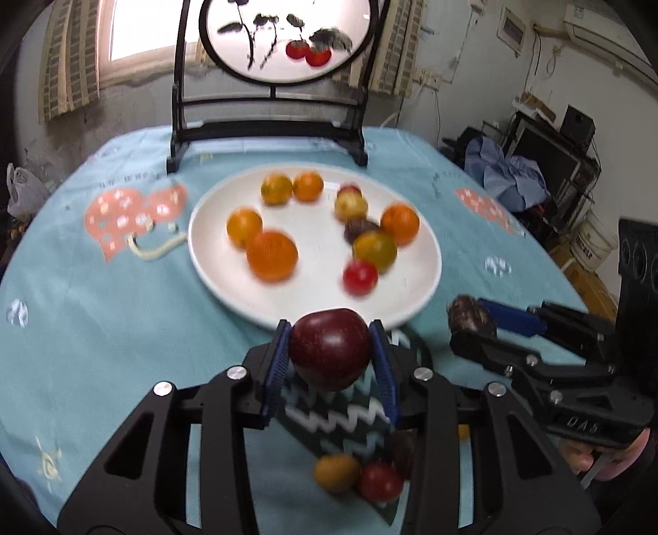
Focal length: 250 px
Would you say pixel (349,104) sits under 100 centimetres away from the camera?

yes

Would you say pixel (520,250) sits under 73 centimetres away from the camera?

yes

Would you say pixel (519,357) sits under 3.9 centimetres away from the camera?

no

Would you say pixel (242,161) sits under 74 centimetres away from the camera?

yes

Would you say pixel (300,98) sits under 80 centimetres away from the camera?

yes

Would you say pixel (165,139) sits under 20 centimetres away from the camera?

no

